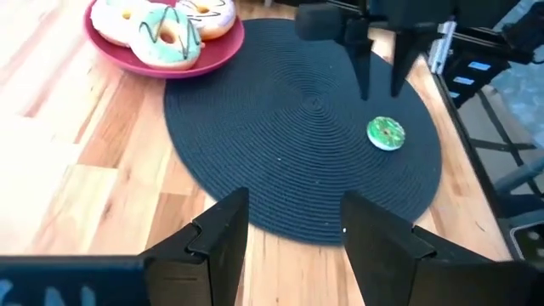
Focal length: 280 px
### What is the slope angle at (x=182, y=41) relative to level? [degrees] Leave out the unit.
25

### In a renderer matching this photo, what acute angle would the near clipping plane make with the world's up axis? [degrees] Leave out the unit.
54

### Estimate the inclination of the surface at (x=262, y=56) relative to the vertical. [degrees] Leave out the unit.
90

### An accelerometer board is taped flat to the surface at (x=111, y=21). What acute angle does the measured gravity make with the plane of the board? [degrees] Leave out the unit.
74

